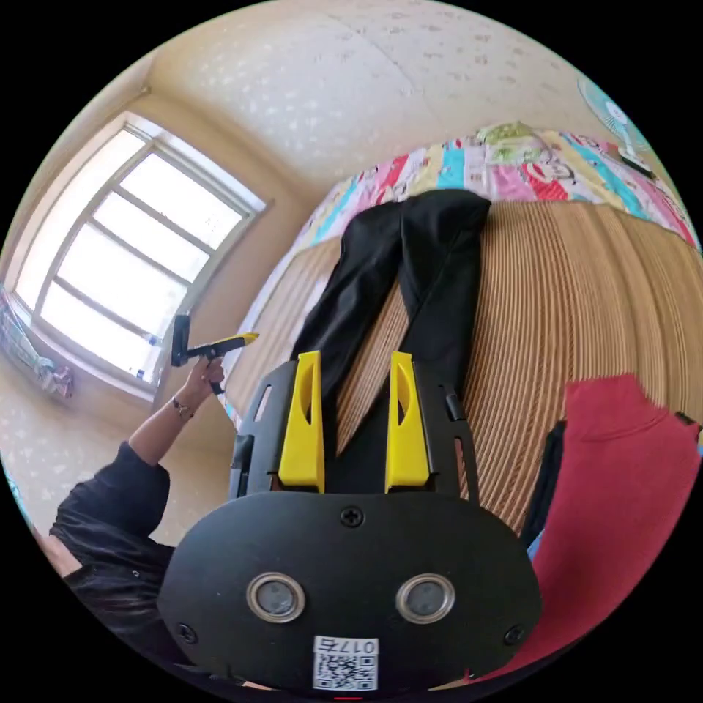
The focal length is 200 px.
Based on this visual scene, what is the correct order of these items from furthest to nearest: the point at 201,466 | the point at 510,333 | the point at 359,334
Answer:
the point at 201,466
the point at 359,334
the point at 510,333

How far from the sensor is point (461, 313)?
14.60 inches

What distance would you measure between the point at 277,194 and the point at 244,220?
403 mm

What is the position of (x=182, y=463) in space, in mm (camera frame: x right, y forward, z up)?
(-1472, 1260, -901)

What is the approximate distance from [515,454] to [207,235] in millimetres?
2309

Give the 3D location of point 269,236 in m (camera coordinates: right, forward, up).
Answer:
(-0.747, 1.563, 1.107)

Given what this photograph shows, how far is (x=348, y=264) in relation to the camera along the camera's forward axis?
62.2 centimetres

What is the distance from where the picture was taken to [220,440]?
160.2 centimetres

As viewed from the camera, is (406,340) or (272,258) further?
(272,258)

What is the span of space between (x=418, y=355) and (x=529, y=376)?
21.1 cm

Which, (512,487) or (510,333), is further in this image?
(510,333)

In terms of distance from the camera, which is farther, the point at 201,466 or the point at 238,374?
the point at 201,466

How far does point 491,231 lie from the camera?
0.398 meters

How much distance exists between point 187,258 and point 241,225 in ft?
1.958

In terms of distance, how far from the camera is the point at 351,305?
549 mm

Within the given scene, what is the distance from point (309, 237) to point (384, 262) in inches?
34.06

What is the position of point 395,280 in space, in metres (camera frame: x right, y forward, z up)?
(0.116, 0.527, 0.215)

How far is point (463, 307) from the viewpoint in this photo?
0.372m

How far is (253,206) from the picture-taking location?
1483mm

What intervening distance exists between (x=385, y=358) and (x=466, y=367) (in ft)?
0.583

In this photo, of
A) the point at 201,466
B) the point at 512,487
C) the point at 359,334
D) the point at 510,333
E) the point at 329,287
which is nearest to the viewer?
the point at 512,487

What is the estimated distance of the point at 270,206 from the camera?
1483mm

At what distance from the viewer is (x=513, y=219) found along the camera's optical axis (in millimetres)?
364
